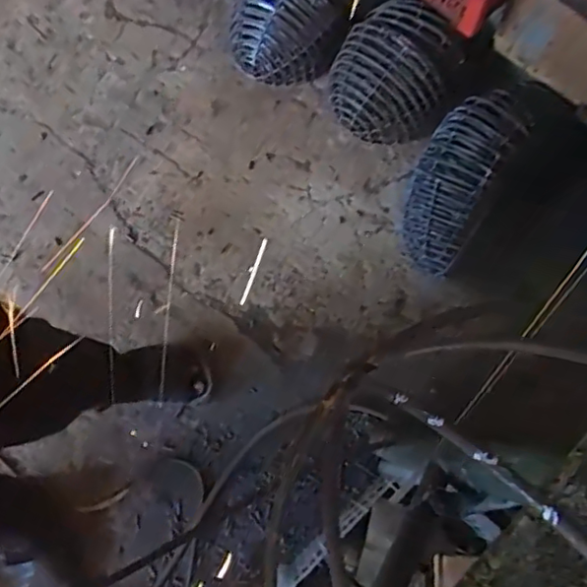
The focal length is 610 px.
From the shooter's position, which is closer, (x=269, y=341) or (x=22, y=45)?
(x=269, y=341)

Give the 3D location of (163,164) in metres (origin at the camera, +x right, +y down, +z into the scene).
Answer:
(-0.268, -0.264, 1.252)

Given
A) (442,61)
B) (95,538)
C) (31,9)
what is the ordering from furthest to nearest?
(31,9)
(442,61)
(95,538)

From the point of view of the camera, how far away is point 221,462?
1.11 meters

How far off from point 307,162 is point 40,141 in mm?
551

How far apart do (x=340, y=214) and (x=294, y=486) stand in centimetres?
53.2

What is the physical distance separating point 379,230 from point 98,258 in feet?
1.81

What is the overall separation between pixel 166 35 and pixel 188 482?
2.968 ft

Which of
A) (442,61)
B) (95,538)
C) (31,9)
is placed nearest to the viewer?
(95,538)

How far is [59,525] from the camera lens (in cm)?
106.7

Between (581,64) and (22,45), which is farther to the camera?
(22,45)

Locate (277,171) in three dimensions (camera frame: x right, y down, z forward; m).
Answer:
(-0.033, -0.248, 1.242)

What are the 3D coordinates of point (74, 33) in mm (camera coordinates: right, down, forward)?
(-473, -560, 1315)

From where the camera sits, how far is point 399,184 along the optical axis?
1230 mm

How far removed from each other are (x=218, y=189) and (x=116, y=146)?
0.24m

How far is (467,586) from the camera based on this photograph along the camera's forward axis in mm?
246

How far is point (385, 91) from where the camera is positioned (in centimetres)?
118.6

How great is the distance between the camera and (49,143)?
4.133 ft

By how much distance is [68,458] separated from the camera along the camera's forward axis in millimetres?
1106

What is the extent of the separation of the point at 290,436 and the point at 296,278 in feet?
1.02

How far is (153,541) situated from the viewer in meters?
1.07

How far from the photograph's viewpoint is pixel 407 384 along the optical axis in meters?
1.15

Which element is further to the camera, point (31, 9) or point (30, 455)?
point (31, 9)
